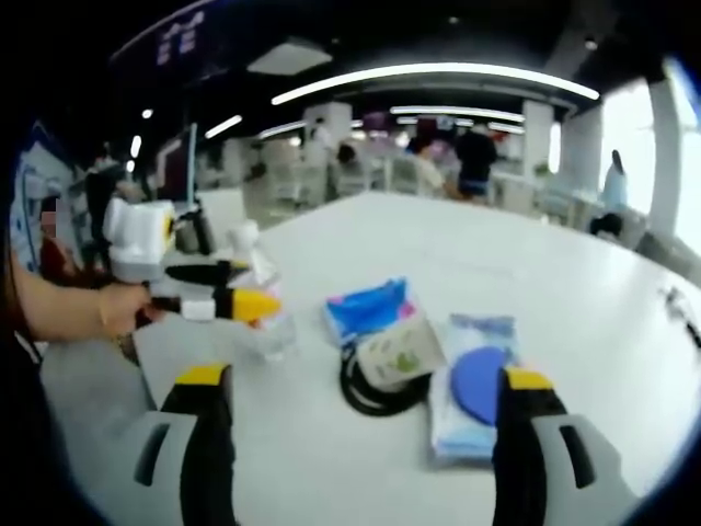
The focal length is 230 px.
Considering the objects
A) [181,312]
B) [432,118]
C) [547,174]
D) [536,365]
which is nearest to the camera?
[181,312]

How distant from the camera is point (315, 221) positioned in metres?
0.769

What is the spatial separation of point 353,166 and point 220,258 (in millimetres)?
2692

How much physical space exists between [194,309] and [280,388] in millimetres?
137

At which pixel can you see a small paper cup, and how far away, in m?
(401, 353), 0.206 m

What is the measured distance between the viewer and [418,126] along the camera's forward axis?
9.233ft

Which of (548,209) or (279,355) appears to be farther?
(548,209)

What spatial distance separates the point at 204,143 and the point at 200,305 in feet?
17.976

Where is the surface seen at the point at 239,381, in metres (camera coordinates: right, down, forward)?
(-0.152, 0.144, 0.238)

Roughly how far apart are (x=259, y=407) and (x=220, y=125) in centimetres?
573.5

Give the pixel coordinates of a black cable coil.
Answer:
[376, 393]

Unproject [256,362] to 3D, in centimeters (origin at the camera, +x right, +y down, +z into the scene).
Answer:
(-13.7, 12.6, 26.9)

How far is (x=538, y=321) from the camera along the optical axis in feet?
0.976

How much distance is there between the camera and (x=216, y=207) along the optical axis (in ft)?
5.501

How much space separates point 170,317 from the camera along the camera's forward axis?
33.6cm

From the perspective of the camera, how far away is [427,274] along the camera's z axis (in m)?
0.447

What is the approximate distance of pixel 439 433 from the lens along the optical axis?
0.164 meters

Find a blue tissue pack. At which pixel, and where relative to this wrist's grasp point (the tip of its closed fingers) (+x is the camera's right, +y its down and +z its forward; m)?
[370,307], offset (0.003, 0.002, 0.201)

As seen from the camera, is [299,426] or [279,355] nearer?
[299,426]

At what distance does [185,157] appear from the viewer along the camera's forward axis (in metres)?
0.457

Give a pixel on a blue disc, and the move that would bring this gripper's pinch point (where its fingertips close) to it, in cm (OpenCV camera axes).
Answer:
(473,386), offset (11.2, 7.4, 8.1)
